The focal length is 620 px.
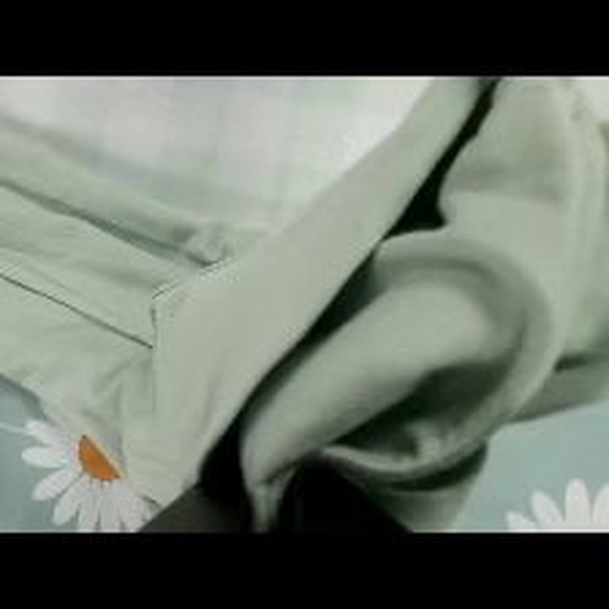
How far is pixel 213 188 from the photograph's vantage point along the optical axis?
40.8cm

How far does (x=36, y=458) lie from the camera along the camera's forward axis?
0.417 meters

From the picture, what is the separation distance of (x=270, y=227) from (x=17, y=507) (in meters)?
0.251

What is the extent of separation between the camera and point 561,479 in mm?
371

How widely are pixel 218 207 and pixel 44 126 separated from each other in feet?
0.452

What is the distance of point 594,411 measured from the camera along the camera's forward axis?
36.8 cm

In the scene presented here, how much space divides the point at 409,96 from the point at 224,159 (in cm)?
12.1

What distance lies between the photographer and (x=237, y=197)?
40.5 centimetres

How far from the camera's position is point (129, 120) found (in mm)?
418

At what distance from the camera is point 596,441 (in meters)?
0.367

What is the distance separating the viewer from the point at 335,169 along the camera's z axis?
39.2cm

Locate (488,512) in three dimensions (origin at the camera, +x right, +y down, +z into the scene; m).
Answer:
(0.135, 0.105, 0.378)

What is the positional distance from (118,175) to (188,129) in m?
0.057

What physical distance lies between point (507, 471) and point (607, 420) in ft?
0.211

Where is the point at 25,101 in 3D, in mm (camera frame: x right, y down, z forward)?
(-165, -164, 432)

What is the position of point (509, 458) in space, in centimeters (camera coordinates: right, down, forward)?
(14.8, 7.2, 37.6)

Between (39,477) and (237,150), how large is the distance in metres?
0.252

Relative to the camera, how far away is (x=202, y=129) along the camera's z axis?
408mm
